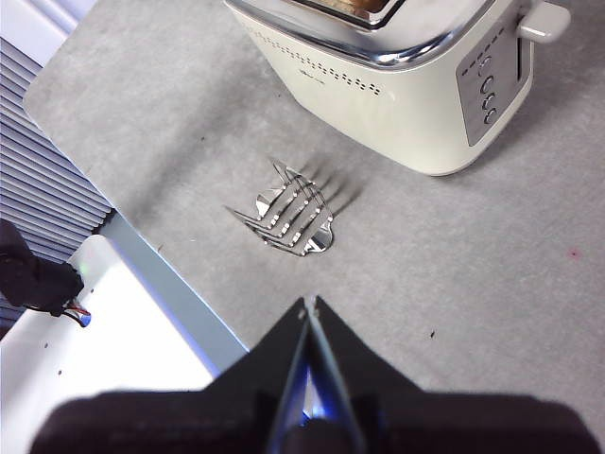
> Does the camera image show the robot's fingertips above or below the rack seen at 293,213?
below
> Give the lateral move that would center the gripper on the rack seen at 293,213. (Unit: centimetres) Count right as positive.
-1.9
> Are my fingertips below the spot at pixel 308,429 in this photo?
no
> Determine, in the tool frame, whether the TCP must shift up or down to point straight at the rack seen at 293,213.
down
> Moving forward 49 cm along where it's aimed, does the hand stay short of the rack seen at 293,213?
no
